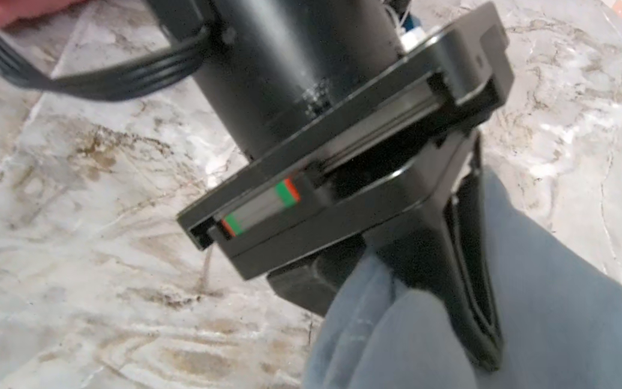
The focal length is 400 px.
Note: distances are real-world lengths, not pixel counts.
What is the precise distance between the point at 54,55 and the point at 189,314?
16.4 cm

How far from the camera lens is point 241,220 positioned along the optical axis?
0.113 metres

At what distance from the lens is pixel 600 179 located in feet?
0.818

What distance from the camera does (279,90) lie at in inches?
3.92

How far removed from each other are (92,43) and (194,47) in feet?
0.646

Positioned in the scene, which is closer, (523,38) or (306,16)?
(306,16)

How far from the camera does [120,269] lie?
7.55 inches

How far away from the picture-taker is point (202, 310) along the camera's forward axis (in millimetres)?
183

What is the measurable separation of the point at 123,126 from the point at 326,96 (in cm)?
17.0

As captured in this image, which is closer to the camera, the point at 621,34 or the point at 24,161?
the point at 24,161

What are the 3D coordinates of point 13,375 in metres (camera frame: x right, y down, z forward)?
(-0.108, 0.064, 0.167)

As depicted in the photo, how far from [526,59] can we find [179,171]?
0.270 m

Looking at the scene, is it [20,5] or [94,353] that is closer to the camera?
[94,353]

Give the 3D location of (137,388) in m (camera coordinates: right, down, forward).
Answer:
(-0.065, 0.071, 0.165)

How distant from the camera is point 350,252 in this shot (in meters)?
0.109

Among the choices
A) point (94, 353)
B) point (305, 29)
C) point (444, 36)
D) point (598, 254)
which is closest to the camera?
point (444, 36)

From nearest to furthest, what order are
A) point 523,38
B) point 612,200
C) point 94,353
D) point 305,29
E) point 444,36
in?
point 444,36 < point 305,29 < point 94,353 < point 612,200 < point 523,38

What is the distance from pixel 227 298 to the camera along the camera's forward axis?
187 millimetres

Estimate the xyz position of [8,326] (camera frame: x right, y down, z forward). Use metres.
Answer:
(-0.114, 0.050, 0.176)

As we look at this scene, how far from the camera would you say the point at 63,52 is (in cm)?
26.2

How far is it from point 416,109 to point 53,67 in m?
0.236

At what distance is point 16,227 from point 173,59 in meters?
0.143

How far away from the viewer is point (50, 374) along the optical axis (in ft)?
0.547
